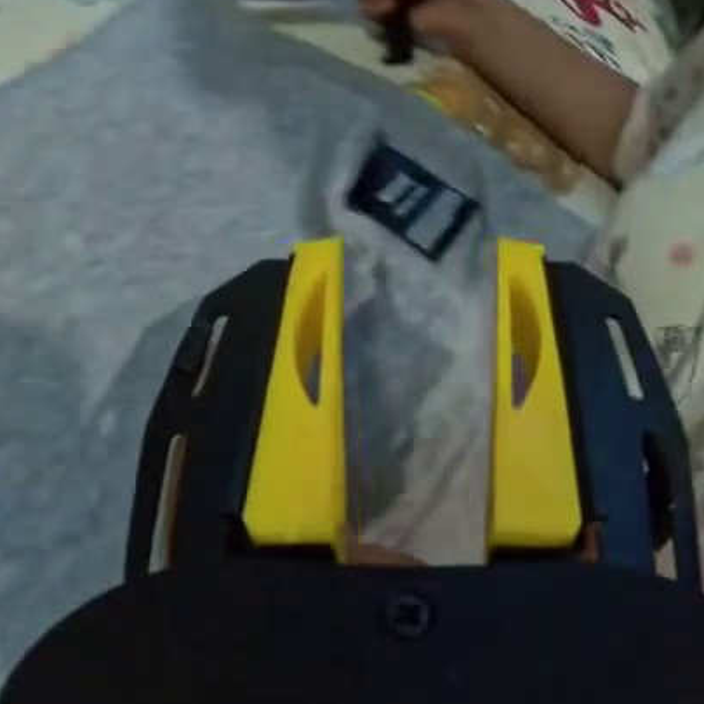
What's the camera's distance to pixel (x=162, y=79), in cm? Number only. 36.3
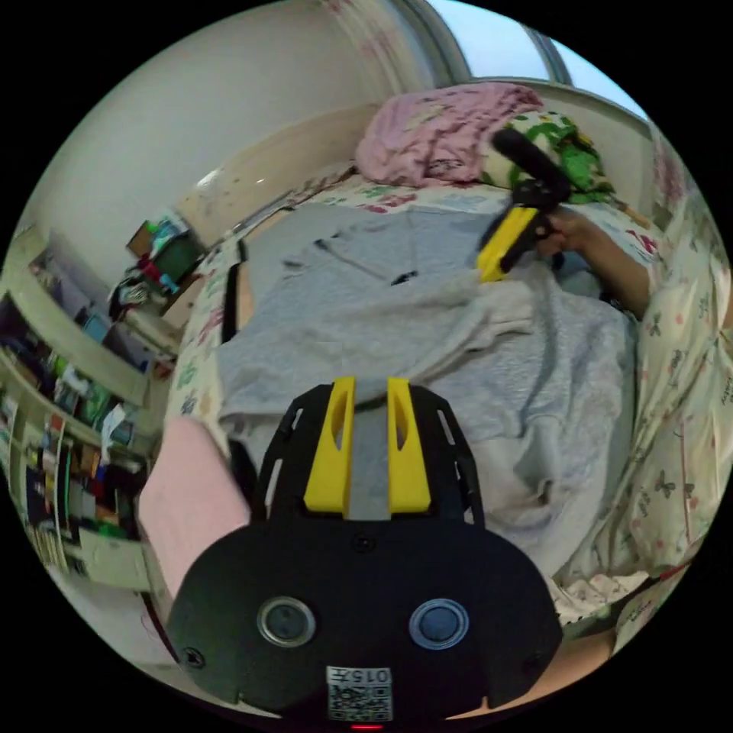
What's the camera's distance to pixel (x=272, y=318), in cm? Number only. 47.8
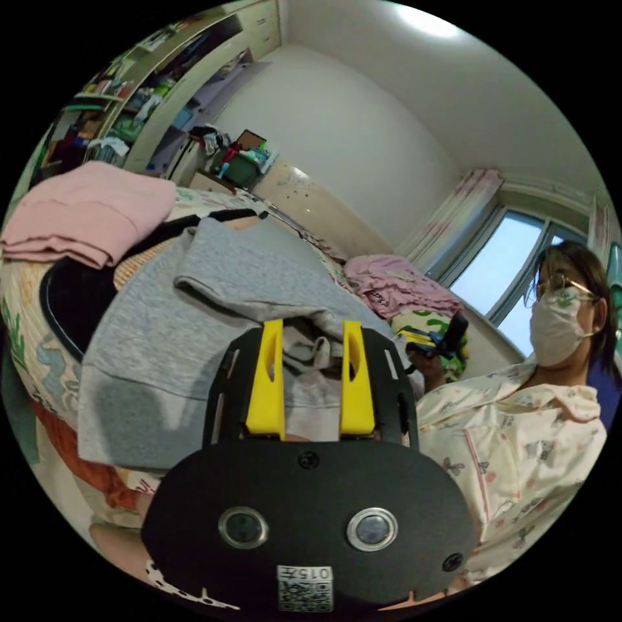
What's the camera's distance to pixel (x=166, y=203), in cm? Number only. 32.4
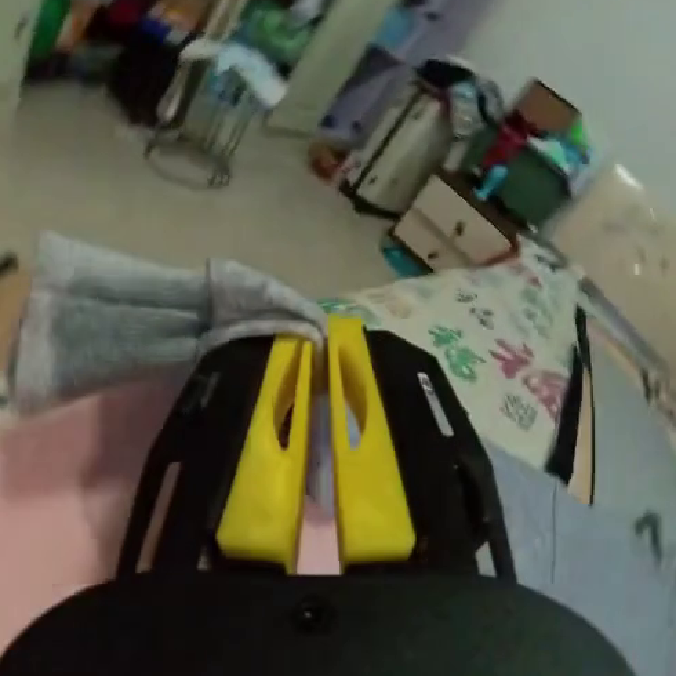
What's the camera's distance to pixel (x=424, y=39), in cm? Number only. 222.2
